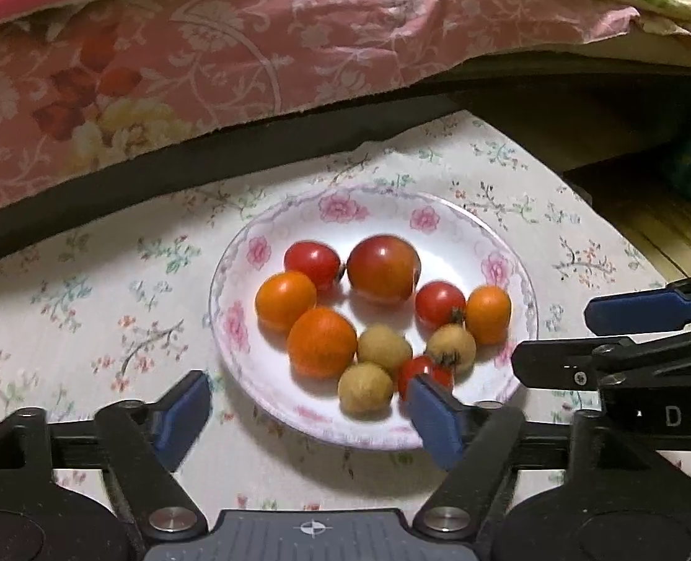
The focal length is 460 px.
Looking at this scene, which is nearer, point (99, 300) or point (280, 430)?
point (280, 430)

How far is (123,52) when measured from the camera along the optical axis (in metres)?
0.26

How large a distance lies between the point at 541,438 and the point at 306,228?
23.0 cm

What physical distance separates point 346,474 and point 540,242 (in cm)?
22.3

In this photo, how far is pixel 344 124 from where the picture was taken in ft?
1.20

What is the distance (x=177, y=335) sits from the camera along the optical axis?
10.22 inches

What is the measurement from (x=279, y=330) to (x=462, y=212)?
14.0 cm

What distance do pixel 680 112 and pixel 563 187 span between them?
0.68 metres

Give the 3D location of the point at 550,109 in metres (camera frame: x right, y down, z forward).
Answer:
(0.254, -0.207, 0.502)

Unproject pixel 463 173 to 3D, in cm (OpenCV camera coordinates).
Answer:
(9.9, -8.8, 37.0)

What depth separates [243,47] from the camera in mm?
295

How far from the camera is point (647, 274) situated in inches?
12.25

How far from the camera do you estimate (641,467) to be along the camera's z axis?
69 mm

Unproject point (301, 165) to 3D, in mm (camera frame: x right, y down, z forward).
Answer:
(-35, -93, 367)

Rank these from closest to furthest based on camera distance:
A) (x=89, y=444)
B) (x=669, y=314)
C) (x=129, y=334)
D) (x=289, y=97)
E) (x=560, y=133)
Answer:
(x=89, y=444), (x=669, y=314), (x=129, y=334), (x=289, y=97), (x=560, y=133)

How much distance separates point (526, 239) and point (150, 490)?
318 mm

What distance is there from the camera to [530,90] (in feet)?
1.51

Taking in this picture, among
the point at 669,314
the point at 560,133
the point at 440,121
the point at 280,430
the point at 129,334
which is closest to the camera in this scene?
the point at 669,314

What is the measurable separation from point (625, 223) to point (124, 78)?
91.0 cm

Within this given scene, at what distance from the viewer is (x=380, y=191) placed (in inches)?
12.10

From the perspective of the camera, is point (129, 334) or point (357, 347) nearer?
point (357, 347)

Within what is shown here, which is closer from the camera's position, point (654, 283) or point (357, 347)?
point (357, 347)

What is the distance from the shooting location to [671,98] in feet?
2.22
